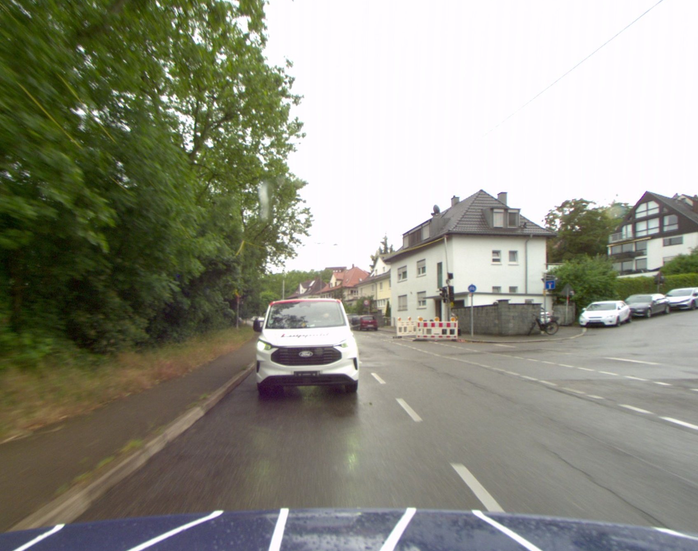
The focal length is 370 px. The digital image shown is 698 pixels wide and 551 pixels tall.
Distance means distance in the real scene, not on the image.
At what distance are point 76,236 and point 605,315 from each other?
27330mm

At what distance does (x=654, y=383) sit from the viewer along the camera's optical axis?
8949mm

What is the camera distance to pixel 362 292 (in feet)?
224

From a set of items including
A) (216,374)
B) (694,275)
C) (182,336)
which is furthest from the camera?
(694,275)

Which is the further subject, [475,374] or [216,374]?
[475,374]

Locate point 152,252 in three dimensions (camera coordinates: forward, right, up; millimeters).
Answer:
(7541, -4233, 507)

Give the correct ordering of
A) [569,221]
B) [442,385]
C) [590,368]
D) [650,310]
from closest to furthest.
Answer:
1. [442,385]
2. [590,368]
3. [650,310]
4. [569,221]

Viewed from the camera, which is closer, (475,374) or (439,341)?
(475,374)

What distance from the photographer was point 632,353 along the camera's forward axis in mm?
14488

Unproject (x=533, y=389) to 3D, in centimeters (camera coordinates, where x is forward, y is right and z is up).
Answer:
(815, 364, -236)

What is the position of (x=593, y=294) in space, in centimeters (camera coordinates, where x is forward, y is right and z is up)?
(2874, 1607, -154)

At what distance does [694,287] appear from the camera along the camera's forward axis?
128 feet

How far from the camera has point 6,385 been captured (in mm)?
4632

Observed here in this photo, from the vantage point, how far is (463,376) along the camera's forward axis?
979cm

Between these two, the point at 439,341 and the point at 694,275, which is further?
the point at 694,275

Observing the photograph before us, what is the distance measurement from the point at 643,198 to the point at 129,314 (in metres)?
73.0

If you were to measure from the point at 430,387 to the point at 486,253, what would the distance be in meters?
25.8

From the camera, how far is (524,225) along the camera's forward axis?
3371 centimetres

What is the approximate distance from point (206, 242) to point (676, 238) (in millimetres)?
72590

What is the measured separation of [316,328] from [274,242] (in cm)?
2687

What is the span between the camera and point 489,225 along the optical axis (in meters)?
32.8

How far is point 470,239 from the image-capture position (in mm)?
32049

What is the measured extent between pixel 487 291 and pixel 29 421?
31498mm
